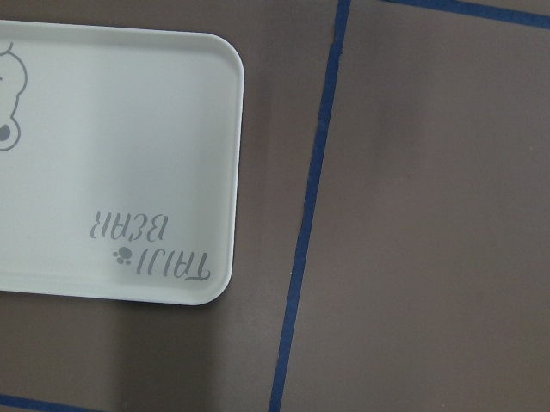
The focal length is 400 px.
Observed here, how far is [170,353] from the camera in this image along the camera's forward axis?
354 mm

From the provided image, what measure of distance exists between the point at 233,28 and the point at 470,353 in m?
0.346

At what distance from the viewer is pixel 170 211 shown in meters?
0.342

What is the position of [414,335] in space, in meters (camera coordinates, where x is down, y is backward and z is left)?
(0.115, -0.351, -0.123)

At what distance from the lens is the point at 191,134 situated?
33.5 centimetres

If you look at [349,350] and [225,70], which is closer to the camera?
[225,70]

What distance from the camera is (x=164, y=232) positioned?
1.127 feet

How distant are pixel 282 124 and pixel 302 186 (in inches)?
2.15

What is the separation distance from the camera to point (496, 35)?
32.6 cm

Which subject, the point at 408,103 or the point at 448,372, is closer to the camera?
the point at 408,103

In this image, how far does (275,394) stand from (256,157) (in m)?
0.211

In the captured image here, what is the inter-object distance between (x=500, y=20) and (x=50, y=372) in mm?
492

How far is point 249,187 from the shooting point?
33.9cm

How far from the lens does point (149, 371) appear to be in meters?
0.356

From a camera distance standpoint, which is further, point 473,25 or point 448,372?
point 448,372

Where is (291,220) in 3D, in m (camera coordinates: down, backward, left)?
(0.013, -0.342, -0.014)

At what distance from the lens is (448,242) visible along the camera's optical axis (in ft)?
1.125

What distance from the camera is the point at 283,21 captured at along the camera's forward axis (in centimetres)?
32.6

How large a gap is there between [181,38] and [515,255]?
0.337 meters

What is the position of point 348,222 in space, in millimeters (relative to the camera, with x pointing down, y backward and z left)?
(14, -342, -63)

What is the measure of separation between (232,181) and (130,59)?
131 mm
